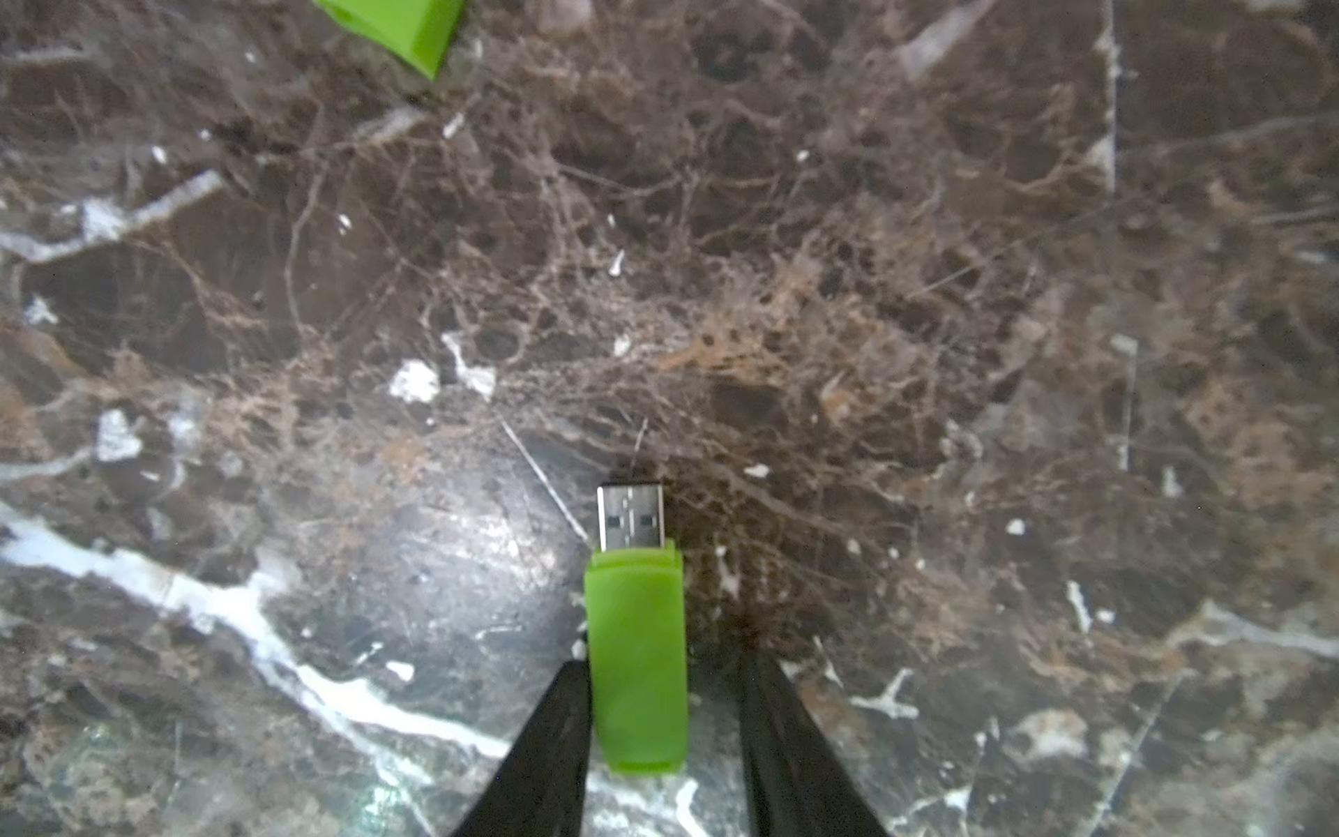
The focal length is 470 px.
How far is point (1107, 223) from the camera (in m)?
0.083
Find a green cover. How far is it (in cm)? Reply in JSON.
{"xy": [411, 27], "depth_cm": 7.5}
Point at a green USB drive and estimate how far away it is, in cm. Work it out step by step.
Pixel: (634, 573)
Edges: (588, 631), (684, 627)
Apparent size = √((684 - 588)² + (631 - 627)²) = 96 px
Real size ≈ 1.8 cm
Distance = focal length · real size / apparent size = 470 · 1.8 / 96 = 8.8 cm
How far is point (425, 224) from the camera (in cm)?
8.6
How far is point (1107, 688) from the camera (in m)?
0.095
